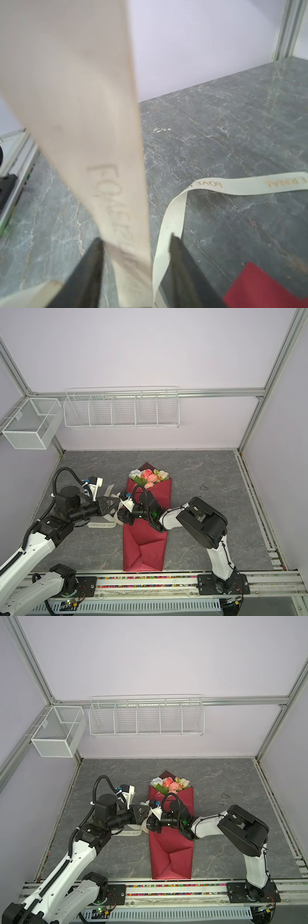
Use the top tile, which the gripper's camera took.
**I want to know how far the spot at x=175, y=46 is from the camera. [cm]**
47.1 cm.

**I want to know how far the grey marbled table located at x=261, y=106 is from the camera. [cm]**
36.3 cm.

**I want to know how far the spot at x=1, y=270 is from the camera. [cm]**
20.0 cm.

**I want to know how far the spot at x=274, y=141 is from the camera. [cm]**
28.9 cm.

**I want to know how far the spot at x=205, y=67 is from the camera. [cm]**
52.4 cm.

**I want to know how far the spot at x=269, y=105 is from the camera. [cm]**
36.1 cm.

